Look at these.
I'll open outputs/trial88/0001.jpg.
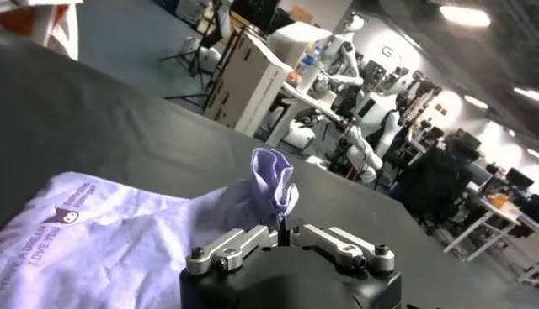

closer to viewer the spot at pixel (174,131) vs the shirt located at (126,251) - the shirt located at (126,251)
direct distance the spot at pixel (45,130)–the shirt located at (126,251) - 20.3 cm
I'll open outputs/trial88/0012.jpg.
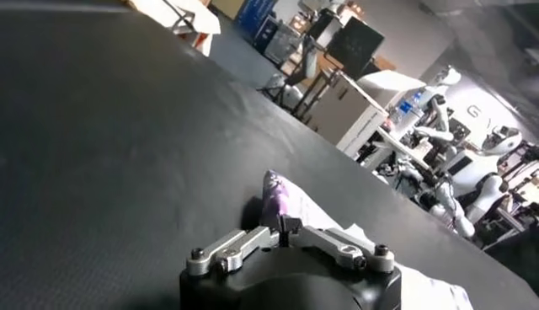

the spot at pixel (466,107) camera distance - 603.5 cm
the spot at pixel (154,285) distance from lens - 15.7 cm
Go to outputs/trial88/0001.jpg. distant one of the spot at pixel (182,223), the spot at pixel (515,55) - the spot at pixel (515,55)
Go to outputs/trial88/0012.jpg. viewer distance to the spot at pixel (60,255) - 13.9 cm
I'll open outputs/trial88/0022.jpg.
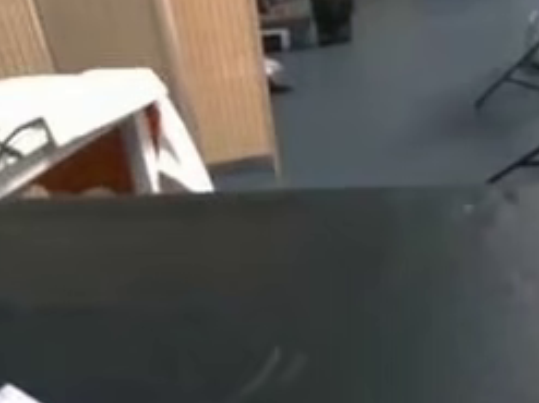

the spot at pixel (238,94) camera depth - 280.3 cm
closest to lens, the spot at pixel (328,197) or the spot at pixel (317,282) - the spot at pixel (317,282)
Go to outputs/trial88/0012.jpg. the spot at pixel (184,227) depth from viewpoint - 20.2 cm
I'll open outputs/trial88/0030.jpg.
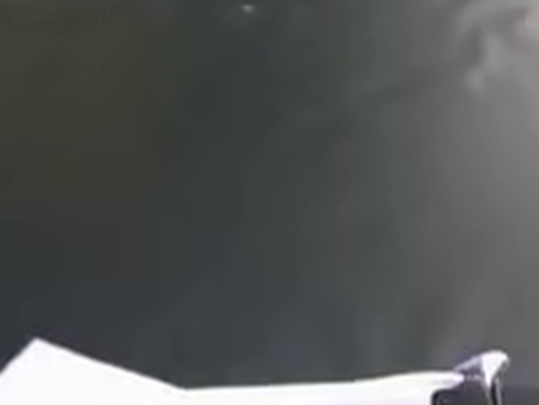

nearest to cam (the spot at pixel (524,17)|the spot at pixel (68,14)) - the spot at pixel (524,17)
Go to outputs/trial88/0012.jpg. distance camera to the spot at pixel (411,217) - 56.9 cm
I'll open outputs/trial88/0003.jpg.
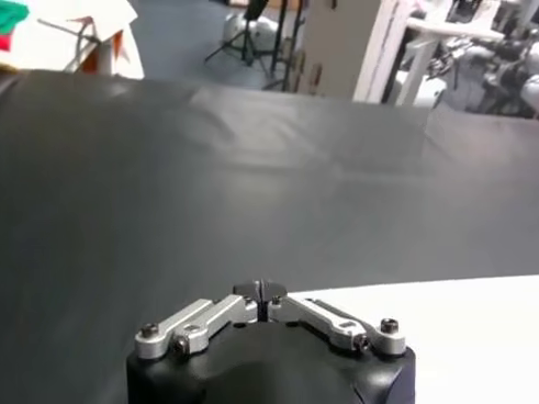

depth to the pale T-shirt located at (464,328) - 23.7 cm
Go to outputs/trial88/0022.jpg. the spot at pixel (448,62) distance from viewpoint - 406.8 cm
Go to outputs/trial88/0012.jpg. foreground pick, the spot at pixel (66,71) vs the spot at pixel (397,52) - the spot at pixel (66,71)
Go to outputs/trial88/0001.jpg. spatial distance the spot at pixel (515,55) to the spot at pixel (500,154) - 174.0 cm
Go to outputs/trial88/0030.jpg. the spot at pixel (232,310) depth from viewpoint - 30.5 cm
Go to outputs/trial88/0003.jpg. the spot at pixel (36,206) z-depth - 25.3 cm
